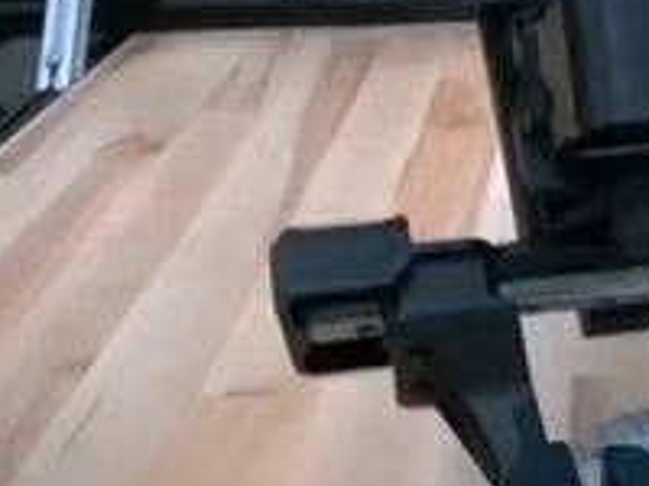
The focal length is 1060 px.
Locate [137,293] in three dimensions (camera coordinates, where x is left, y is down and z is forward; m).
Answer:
(0.075, 0.022, 0.457)

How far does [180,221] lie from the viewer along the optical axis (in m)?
0.511

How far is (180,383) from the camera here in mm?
393

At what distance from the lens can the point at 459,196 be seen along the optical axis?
19.53 inches

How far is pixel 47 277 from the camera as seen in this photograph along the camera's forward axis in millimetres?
483

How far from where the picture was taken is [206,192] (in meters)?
0.537

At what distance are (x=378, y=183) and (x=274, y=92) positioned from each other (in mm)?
154

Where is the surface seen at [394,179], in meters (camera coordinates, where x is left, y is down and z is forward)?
(-0.036, -0.030, 0.524)

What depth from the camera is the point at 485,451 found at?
0.781 ft

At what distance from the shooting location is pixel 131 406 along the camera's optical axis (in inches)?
15.15

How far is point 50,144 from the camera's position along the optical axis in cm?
62.1

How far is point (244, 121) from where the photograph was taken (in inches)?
24.24

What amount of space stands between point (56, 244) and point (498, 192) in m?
0.203

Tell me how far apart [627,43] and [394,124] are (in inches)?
14.58

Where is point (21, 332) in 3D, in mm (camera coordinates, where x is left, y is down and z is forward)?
(117, 37, 443)
